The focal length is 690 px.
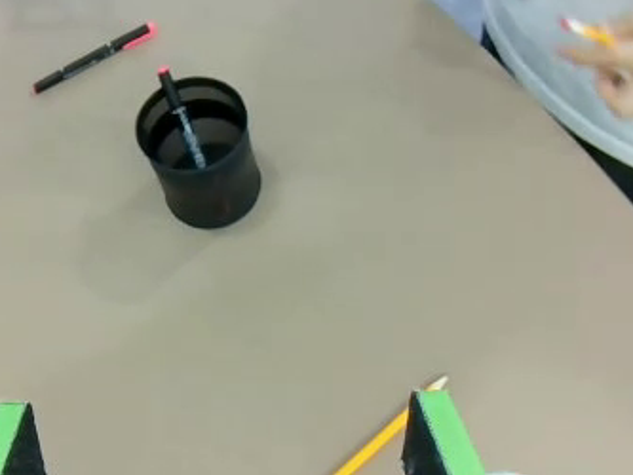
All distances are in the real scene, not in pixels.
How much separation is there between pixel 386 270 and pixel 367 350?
0.066 m

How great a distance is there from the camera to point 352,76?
2.018 ft

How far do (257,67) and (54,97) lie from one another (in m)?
0.197

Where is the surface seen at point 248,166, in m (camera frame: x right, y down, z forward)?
(-0.051, -0.054, 0.517)

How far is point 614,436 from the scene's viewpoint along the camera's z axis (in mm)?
484

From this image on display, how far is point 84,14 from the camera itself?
0.659m

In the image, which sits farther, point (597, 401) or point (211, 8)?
point (211, 8)

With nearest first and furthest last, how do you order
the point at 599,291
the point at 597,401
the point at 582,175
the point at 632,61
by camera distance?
the point at 632,61, the point at 597,401, the point at 599,291, the point at 582,175

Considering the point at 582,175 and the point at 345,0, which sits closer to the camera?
the point at 582,175

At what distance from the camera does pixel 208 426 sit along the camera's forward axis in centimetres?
49.4

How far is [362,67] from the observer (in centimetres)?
61.9

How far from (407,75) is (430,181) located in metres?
0.110

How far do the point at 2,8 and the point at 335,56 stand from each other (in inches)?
14.53

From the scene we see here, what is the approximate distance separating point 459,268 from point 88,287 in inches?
11.75

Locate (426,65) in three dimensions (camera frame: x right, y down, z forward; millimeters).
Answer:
(104, -157, 618)

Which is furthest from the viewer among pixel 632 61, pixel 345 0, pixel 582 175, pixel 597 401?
pixel 345 0

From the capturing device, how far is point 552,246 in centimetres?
54.6

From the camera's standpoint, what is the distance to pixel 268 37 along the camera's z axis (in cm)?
63.7

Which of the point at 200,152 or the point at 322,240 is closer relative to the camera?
the point at 200,152

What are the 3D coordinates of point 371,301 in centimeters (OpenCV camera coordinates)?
(4.3, 4.9, 53.1)

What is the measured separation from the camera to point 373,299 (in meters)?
0.532

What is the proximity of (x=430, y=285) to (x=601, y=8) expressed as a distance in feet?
1.037

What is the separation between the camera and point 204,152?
54.5cm
